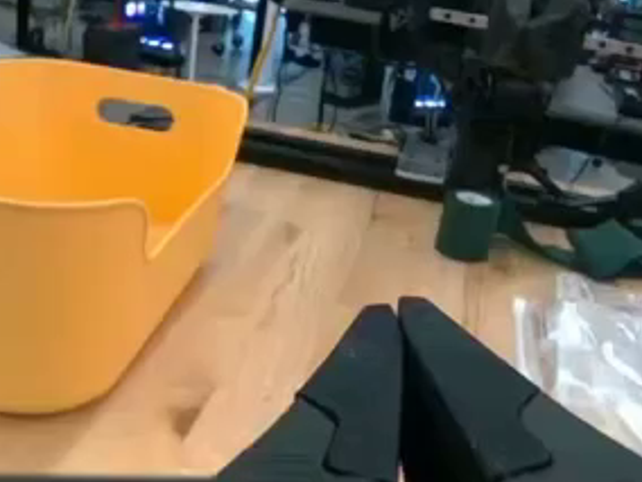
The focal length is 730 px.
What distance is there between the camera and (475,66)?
1.908 ft

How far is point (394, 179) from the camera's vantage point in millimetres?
771

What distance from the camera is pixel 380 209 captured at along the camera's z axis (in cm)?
72.1

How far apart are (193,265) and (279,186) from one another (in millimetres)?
261

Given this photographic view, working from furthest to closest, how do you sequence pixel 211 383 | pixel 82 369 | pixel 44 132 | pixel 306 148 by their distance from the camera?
pixel 306 148 > pixel 44 132 > pixel 211 383 > pixel 82 369

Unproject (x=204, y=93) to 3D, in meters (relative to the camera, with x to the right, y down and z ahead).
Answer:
(-0.087, -0.110, 0.545)

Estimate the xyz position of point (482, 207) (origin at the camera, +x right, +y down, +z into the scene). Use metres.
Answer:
(0.137, -0.029, 0.619)

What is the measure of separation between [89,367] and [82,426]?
31mm

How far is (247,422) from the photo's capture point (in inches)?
15.25

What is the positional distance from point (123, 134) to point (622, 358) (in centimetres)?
40.1

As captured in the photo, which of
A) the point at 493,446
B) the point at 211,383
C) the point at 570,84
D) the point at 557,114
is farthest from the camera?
the point at 570,84

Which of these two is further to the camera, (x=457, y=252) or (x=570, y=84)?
(x=570, y=84)

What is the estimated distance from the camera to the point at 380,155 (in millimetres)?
818

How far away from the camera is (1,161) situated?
1.760ft

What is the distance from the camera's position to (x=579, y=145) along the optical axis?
107.8cm

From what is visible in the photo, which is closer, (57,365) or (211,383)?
(57,365)

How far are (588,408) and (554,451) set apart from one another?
1.370 feet

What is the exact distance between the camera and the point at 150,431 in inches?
14.56

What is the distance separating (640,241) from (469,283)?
0.654 ft

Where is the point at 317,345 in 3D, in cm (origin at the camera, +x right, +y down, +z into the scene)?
(-0.2, 6.5, 46.8)

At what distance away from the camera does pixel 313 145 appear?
2.703ft

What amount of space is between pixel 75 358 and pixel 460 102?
0.468 meters

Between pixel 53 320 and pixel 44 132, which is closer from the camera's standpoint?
pixel 53 320
